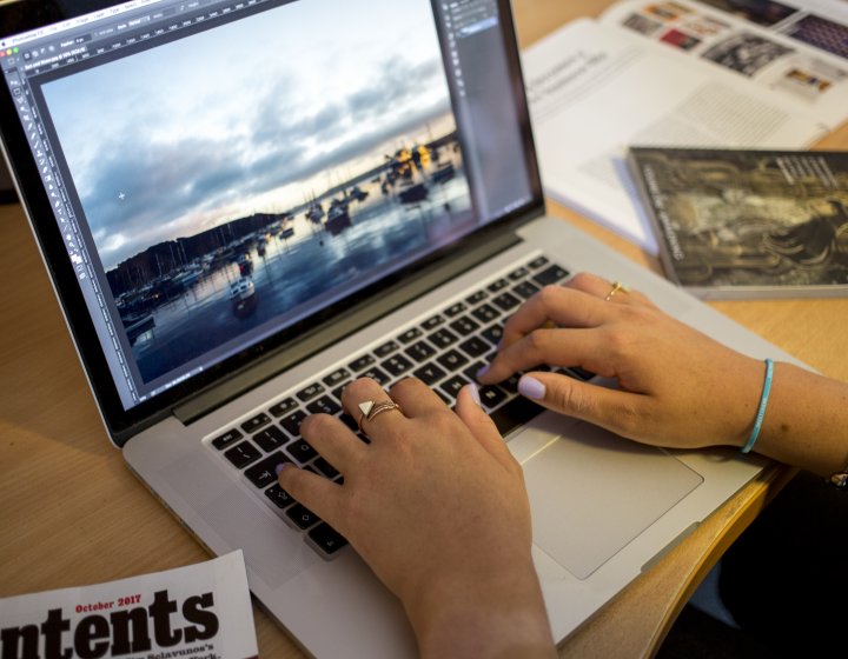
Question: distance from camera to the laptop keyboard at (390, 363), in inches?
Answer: 34.8 in.

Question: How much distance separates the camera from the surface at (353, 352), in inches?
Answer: 35.1 in.

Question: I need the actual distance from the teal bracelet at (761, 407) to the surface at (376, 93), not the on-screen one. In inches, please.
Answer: 12.3 in.

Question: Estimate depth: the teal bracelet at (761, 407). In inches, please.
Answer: 32.4 in.

